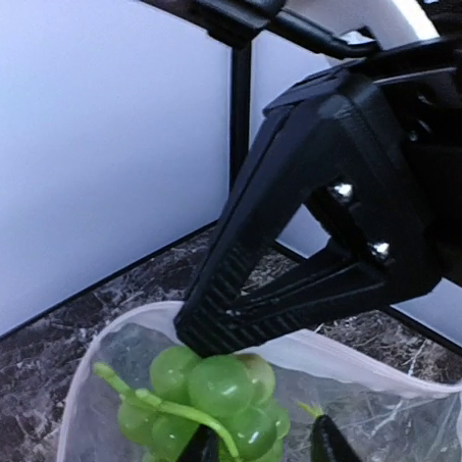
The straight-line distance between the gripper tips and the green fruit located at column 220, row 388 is 2cm.
